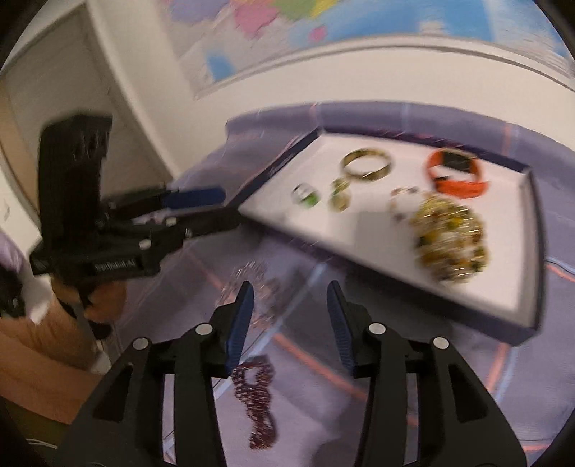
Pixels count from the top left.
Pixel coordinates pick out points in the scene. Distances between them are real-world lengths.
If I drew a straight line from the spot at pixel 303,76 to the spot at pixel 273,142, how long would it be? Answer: 14.5 centimetres
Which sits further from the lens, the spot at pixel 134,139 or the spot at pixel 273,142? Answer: The more distant is the spot at pixel 134,139.
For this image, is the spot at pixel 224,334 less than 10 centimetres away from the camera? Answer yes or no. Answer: yes
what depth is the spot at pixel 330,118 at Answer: Around 35.2 centimetres.
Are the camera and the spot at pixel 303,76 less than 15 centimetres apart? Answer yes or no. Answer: no
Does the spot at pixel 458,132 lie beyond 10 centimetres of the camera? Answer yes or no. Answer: yes
